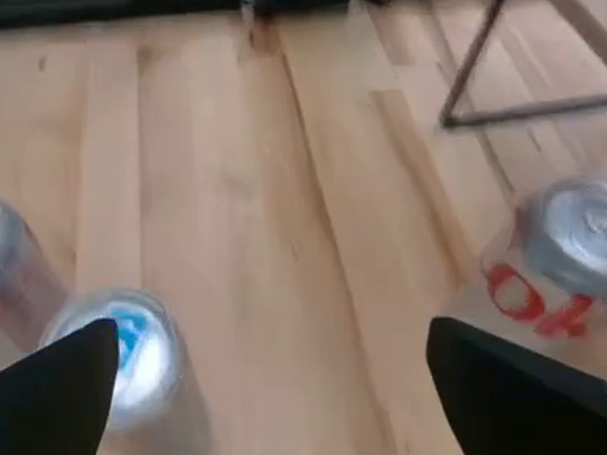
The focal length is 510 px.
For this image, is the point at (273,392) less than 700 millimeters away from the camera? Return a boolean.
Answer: true
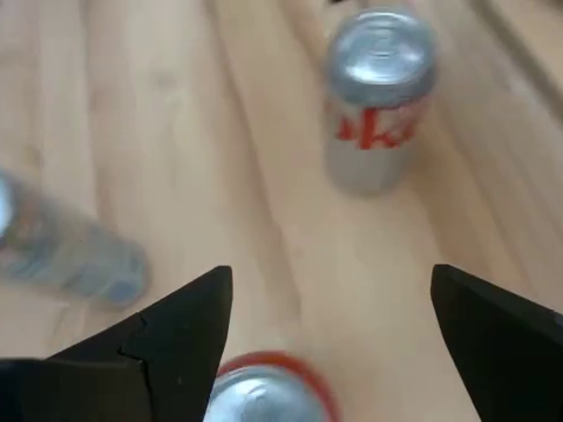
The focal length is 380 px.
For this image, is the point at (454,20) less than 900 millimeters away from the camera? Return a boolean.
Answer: true
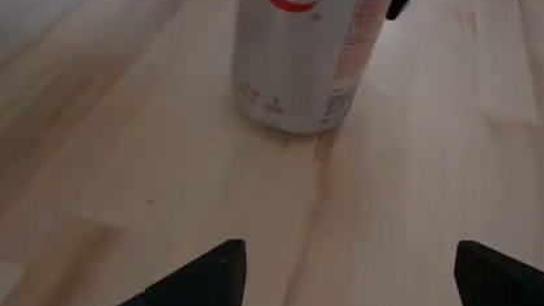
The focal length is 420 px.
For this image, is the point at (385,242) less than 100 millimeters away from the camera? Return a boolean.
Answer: false
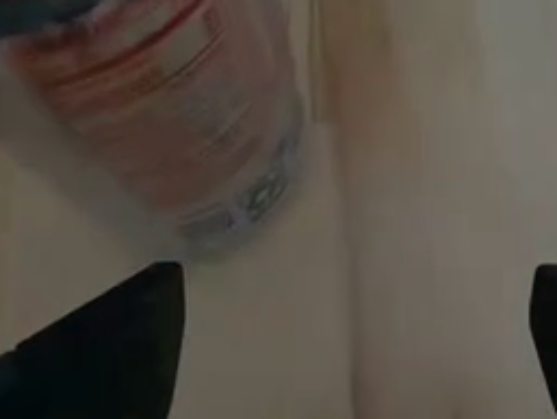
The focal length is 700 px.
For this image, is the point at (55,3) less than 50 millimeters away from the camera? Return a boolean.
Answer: false
